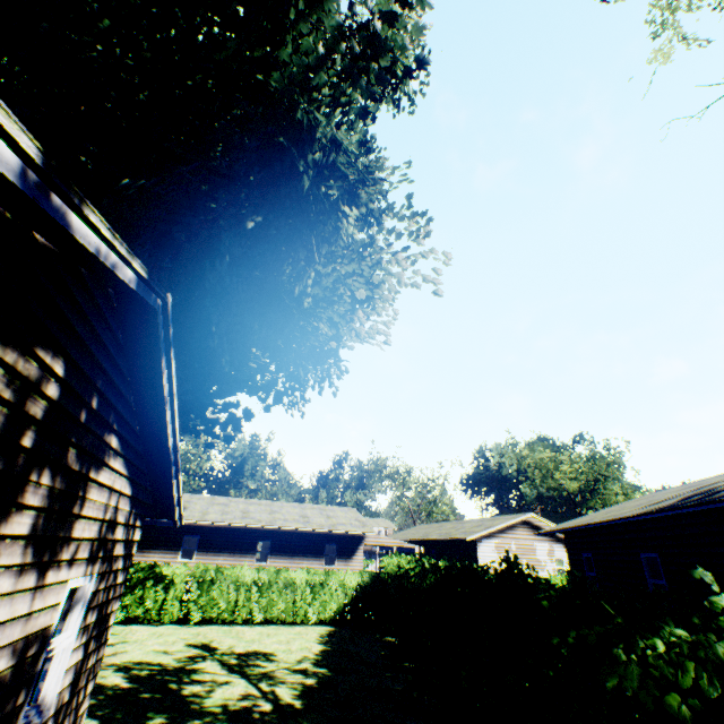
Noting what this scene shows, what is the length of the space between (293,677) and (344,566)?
1869 cm

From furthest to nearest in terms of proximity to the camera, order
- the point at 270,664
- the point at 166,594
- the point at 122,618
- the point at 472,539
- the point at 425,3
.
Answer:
the point at 472,539 > the point at 166,594 > the point at 122,618 > the point at 270,664 > the point at 425,3

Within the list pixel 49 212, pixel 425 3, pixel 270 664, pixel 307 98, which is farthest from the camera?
pixel 270 664

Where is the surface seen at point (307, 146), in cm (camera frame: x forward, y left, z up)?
(749, 114, 446)

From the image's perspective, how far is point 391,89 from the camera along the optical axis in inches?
391

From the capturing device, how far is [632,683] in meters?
2.02

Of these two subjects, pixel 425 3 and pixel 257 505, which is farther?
pixel 257 505

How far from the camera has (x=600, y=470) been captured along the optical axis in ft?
249

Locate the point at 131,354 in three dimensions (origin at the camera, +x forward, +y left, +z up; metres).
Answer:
(5.02, 3.19, 0.10)

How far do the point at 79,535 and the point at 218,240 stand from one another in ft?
33.1

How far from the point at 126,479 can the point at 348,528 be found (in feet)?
80.3

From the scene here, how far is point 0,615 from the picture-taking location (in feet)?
10.8

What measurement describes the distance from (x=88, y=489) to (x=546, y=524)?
115 feet

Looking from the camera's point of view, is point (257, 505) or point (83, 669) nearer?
point (83, 669)

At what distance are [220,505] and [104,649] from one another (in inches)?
953

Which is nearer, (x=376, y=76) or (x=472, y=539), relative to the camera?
(x=376, y=76)

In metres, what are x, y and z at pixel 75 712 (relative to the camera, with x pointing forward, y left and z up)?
(5.64, 4.47, -5.46)

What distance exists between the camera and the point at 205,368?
47.3 feet

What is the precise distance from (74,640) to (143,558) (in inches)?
928

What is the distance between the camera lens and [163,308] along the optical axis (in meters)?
4.52

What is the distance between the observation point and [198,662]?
10.8 meters

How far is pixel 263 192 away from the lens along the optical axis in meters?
8.22

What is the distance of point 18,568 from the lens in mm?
3443
